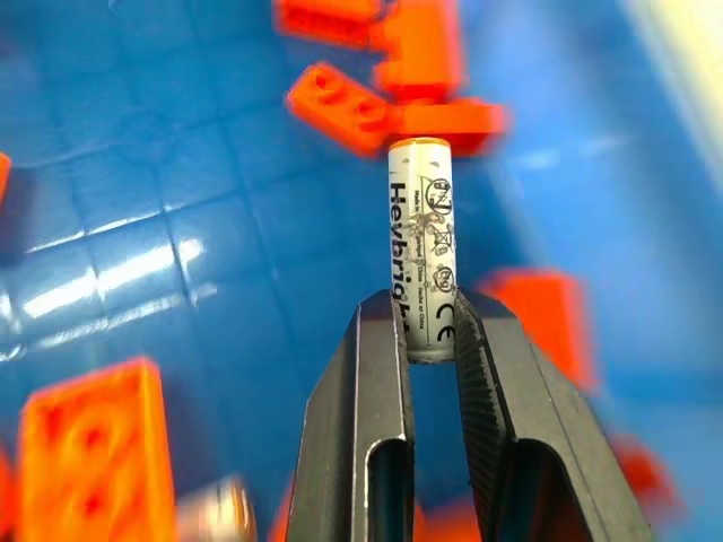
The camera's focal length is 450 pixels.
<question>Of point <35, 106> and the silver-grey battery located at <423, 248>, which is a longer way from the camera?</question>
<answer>Point <35, 106></answer>
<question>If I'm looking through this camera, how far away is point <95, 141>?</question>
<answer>Around 14.2 centimeters</answer>
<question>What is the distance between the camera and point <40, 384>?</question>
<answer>Around 11.9 centimeters</answer>
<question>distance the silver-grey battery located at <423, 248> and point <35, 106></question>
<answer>Around 13.7 centimeters</answer>
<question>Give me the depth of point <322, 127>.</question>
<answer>Around 14.3 centimeters</answer>
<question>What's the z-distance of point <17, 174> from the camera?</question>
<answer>Around 13.7 centimeters</answer>
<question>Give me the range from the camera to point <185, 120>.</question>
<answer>Around 14.6 centimeters</answer>
